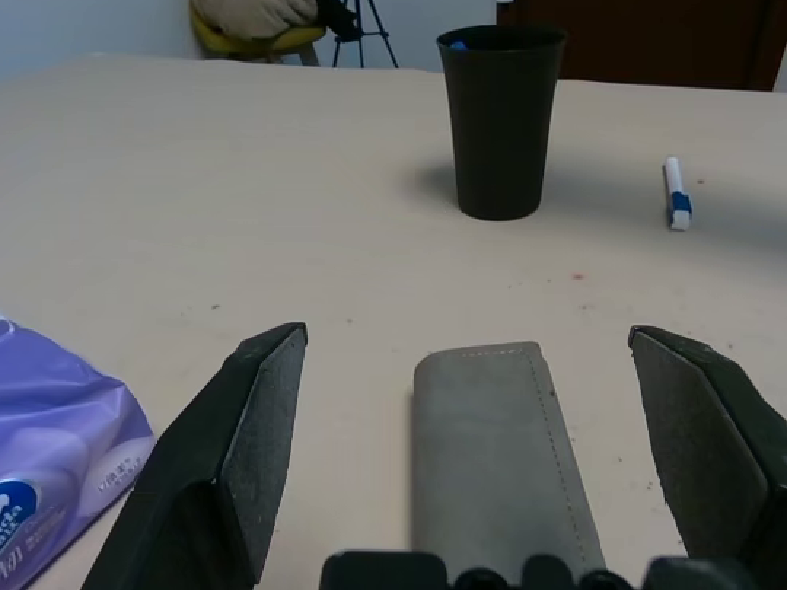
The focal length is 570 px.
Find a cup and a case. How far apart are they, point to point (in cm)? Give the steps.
Cup: pixel (500, 117), depth ≈ 34.7 cm
Case: pixel (500, 445), depth ≈ 20.2 cm
Offset in the image plane ≈ 16.0 cm
Depth offset = 34.7 - 20.2 = 14.5 cm
Distance = √(offset in the image plane² + depth offset²) = √(16.0² + 14.5²) = 21.6 cm
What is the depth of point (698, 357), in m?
0.096
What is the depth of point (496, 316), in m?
0.307
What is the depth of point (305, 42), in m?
1.600
